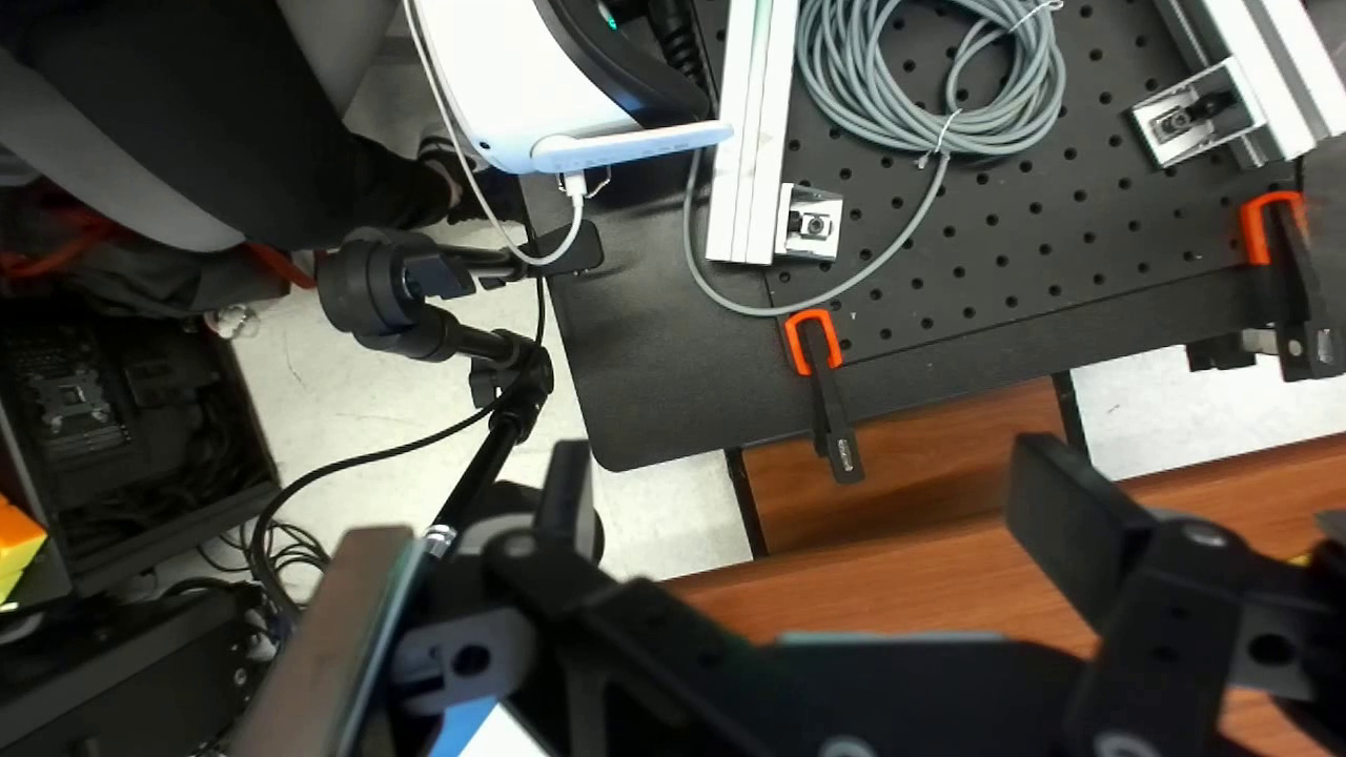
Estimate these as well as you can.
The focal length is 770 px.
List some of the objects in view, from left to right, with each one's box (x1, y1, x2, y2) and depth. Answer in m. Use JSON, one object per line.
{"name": "white VR headset", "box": [406, 0, 733, 173], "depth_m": 0.364}
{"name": "coiled gray cable", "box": [684, 0, 1065, 318], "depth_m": 0.468}
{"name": "black perforated metal plate", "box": [767, 0, 1293, 362], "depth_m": 0.469}
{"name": "orange black clamp", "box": [784, 309, 864, 484], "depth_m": 0.486}
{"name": "orange black clamp", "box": [1240, 191, 1346, 382], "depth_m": 0.436}

